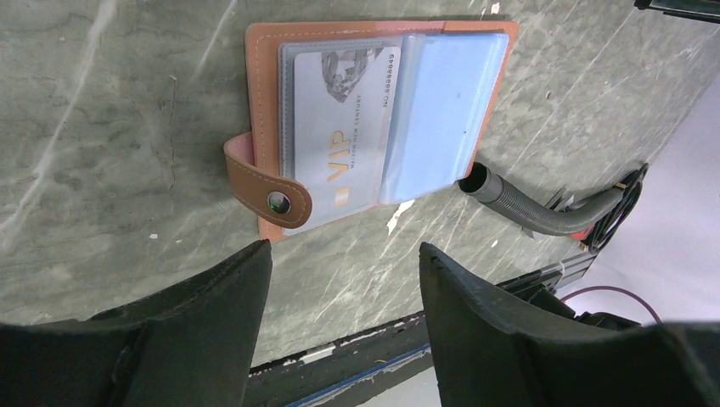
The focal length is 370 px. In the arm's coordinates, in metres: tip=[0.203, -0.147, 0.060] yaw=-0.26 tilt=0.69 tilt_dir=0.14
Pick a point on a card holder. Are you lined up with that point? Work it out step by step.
Card holder: pixel (265, 102)
Spot straight below the gripper: (283, 190)
Error right in the picture ≈ -0.006 m
Error up in the picture ≈ 0.049 m
Picture right, in the arm's axes = (cos(yaw), sin(yaw)) = (cos(-0.26), sin(-0.26)) = (0.966, -0.257)
Picture up, in the arm's axes = (-sin(yaw), cos(yaw)) = (0.257, 0.966)
Move = error right × picture right + error up × picture up = -0.006 × (0.966, -0.257) + 0.049 × (0.257, 0.966) = (0.007, 0.049) m
New position = tip + move = (0.203, -0.147) + (0.007, 0.049) = (0.210, -0.098) m
Distance to move = √(0.007² + 0.049²) = 0.049 m
Lined up (within 0.02 m)? 0.049 ≥ 0.02, so no
